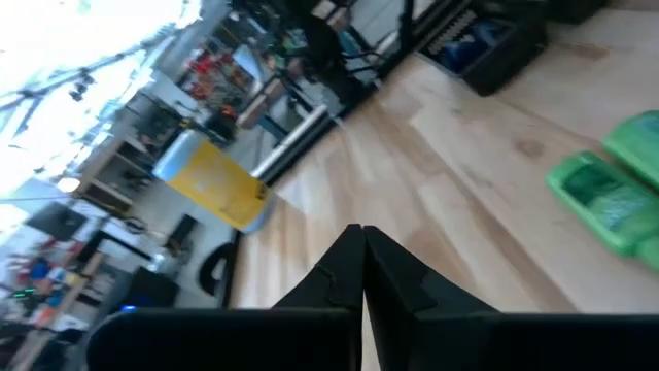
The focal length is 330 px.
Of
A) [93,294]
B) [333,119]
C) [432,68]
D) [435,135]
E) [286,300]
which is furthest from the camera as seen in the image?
[93,294]

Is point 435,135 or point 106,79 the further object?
point 106,79

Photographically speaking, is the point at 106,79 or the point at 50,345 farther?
the point at 106,79

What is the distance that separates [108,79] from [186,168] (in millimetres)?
5218

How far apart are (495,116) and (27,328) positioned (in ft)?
13.269

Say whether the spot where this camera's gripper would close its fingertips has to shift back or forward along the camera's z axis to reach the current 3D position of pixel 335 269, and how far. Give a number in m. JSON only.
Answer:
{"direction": "back", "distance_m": 0.036}

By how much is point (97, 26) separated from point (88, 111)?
1.140 meters

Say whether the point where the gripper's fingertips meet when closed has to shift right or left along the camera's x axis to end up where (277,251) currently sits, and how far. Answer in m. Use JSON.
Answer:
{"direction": "left", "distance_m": 0.100}

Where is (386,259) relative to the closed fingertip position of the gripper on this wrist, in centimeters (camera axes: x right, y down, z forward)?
(0.3, -0.2, -3.0)

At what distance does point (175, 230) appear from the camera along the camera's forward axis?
4.435m

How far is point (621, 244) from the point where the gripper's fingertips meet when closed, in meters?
0.177

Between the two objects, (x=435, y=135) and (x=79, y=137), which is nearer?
(x=435, y=135)

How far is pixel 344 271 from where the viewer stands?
0.073 metres

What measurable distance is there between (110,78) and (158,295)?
324.3 centimetres

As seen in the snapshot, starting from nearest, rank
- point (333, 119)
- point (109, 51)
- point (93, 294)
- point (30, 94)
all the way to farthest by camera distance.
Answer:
point (333, 119) → point (93, 294) → point (30, 94) → point (109, 51)

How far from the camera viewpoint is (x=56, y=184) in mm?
4402

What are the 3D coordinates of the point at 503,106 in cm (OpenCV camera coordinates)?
(18.9, -9.1, 36.6)

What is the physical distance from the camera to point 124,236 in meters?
4.151

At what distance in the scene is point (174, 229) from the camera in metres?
4.501

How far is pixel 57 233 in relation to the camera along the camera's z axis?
3.482 m

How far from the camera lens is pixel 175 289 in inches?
139.41

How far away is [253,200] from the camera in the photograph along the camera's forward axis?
0.653 m

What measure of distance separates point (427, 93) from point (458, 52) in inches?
4.32

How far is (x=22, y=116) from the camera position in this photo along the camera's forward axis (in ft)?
13.475

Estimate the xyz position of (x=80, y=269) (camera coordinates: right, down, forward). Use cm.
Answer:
(-259.5, 83.3, 341.1)

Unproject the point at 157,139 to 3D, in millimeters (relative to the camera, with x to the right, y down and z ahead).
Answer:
(-2707, -761, 5137)

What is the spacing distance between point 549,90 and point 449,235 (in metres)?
0.179
